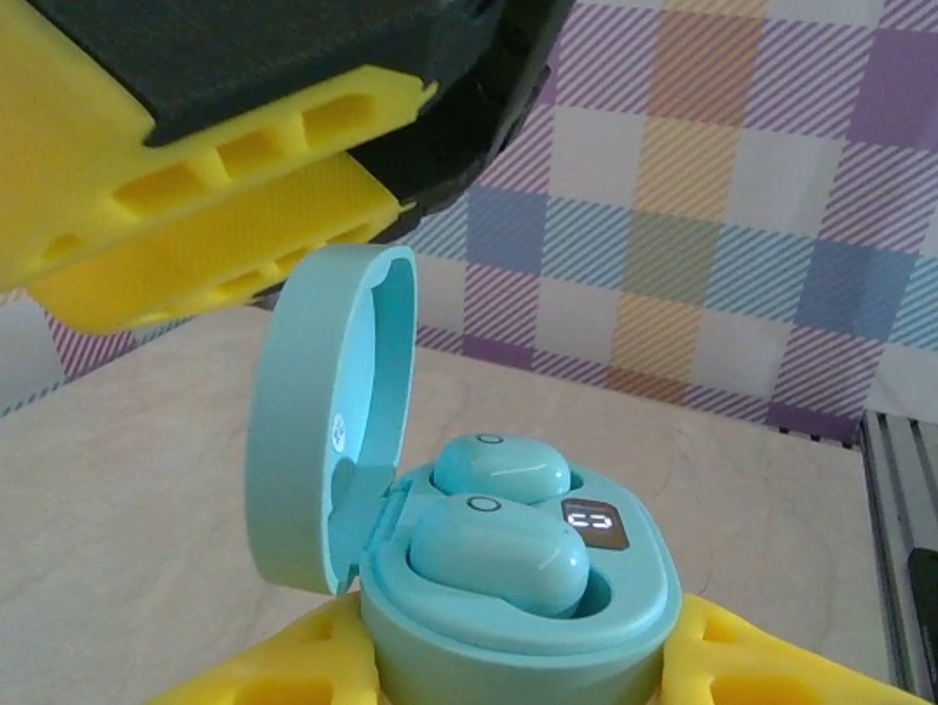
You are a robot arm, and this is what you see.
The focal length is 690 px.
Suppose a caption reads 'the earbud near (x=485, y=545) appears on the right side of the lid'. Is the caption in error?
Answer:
no
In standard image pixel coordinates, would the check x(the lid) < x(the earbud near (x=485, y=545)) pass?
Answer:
yes
